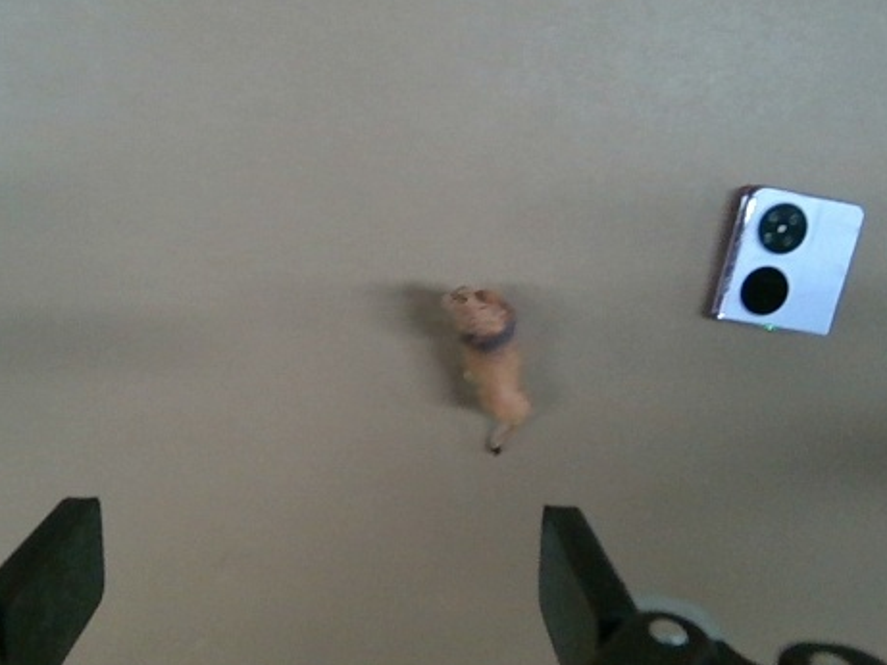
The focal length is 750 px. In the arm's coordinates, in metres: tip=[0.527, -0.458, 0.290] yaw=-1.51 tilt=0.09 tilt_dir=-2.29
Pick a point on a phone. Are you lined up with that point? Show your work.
Phone: pixel (793, 241)
Going straight down, the gripper lands at: (322, 297)
Gap right in the image ~ 0.285 m
Gap up in the image ~ 0.031 m
Image right, in the arm's axes = (cos(yaw), sin(yaw)) = (cos(-1.51), sin(-1.51)) = (0.061, -0.998)
Image up, in the arm's axes = (-sin(yaw), cos(yaw)) = (0.998, 0.061)
Move = gap right * image right + gap up * image up = 0.285 * (0.061, -0.998) + 0.031 * (0.998, 0.061) = (0.048, -0.283) m
New position = tip + move = (0.527, -0.458) + (0.048, -0.283) = (0.575, -0.741) m
Length of the move = sqrt(0.048**2 + (-0.283)**2) = 0.287 m
Lined up (within 0.02 m)? 0.287 >= 0.02, so no
